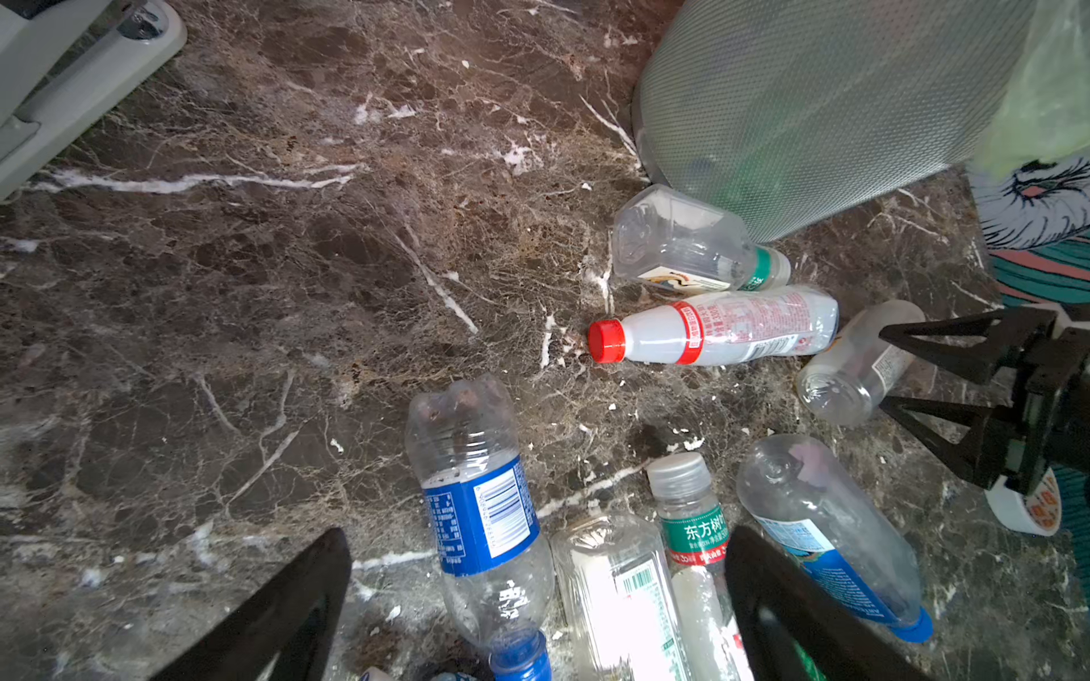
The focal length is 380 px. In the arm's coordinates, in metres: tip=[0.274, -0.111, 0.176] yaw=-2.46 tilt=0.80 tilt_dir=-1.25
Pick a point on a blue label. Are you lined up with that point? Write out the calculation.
Blue label: pixel (486, 526)
Going straight down, the gripper lands at: (456, 495)
Offset right in the image ≈ 0.015 m
Offset up in the image ≈ -0.013 m
Image right, in the arm's axes = (cos(yaw), sin(yaw)) = (cos(-2.46), sin(-2.46)) = (-0.777, -0.630)
Image up, in the arm's axes = (-sin(yaw), cos(yaw)) = (0.630, -0.777)
Move = offset right × image right + offset up × image up = 0.015 × (-0.777, -0.630) + (-0.013) × (0.630, -0.777) = (-0.020, 0.001) m
Goal = tip + move = (0.274, -0.111) + (-0.020, 0.001) = (0.254, -0.110) m
Length of the move = √((-0.020)² + 0.001²) = 0.02002 m
Lined up (within 0.02 m)? 0.02002 ≥ 0.02, so no
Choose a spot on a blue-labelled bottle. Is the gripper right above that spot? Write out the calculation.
Blue-labelled bottle: pixel (460, 429)
Going straight down, the gripper lands at: (456, 495)
Offset right in the image ≈ -0.001 m
Offset up in the image ≈ 0.030 m
Image right, in the arm's axes = (cos(yaw), sin(yaw)) = (cos(-2.46), sin(-2.46)) = (-0.777, -0.630)
Image up, in the arm's axes = (-sin(yaw), cos(yaw)) = (0.630, -0.777)
Move = offset right × image right + offset up × image up = -0.001 × (-0.777, -0.630) + 0.030 × (0.630, -0.777) = (0.020, -0.023) m
Goal = tip + move = (0.274, -0.111) + (0.020, -0.023) = (0.294, -0.134) m
Length of the move = √(0.020² + (-0.023)²) = 0.030 m
Lined up (within 0.02 m)? 0.030 ≥ 0.02, so no
